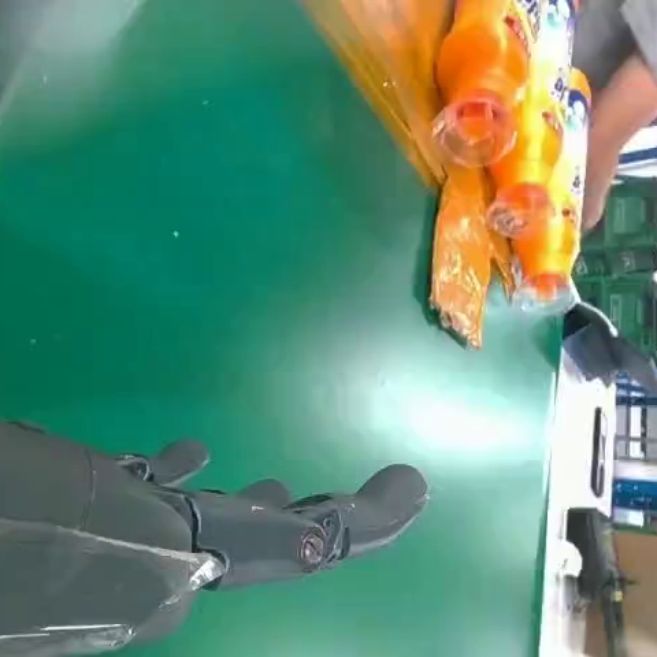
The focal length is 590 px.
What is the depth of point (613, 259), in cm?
259.8
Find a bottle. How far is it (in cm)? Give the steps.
Location: (482, 58)
Opposite edges: (437, 73), (524, 86)
Apparent span = √((524 - 437)² + (86 - 73)²) = 88 px
Actual span ≈ 7.0 cm
Depth = focal length × actual span / apparent span = 590 × 7.0 / 88 = 46.9 cm
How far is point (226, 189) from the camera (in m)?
0.294
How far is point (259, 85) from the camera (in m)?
0.317
